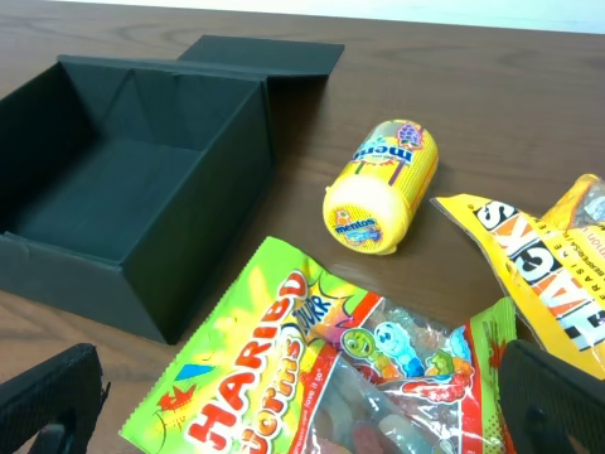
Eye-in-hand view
So how far away from us is the spot at [135, 384] in this picture? Give it in metres. Format: JSON
=> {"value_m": 0.231}
Need the closer of the spot at [193, 289] and the spot at [572, 338] to the camera. Format: JSON
=> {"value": "spot at [572, 338]"}
Please report the distance between the lens and the spot at [388, 149]. Give it in metres. Format: JSON
=> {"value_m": 0.271}
